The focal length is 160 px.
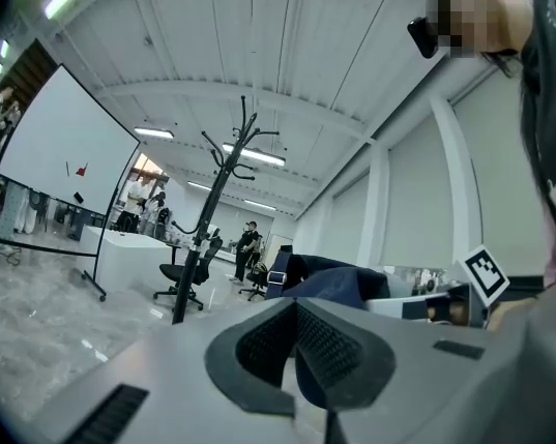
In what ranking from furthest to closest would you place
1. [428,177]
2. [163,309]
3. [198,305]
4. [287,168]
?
[287,168]
[198,305]
[163,309]
[428,177]

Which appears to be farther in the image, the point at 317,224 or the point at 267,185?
the point at 267,185

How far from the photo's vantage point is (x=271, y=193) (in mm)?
5059

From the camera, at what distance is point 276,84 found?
5.210 feet

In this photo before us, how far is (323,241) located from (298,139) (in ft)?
7.019

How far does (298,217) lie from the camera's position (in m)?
5.020

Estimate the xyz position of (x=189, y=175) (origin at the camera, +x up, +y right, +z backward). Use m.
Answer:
(1.541, -2.975, -4.847)

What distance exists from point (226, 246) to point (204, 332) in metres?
5.194

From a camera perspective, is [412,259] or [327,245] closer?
[412,259]

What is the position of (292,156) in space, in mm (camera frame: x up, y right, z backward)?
(1335, 281, -3035)

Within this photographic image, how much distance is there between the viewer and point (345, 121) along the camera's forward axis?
1.702 meters

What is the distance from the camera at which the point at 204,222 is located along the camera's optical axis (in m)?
0.665

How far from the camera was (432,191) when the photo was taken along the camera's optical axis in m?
0.874

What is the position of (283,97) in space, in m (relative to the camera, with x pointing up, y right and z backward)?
(1.620, 0.035, -1.717)

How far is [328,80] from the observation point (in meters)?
1.337

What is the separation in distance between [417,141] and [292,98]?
158.3 centimetres

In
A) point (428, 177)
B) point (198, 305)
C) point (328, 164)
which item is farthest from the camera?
point (328, 164)

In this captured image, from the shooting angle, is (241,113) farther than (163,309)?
Yes

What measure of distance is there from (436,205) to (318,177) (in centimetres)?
287.3

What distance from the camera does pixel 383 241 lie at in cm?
137.4

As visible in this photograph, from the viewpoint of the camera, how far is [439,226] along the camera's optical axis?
761 millimetres

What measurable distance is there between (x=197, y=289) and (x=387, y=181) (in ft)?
11.191

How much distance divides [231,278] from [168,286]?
1.962m
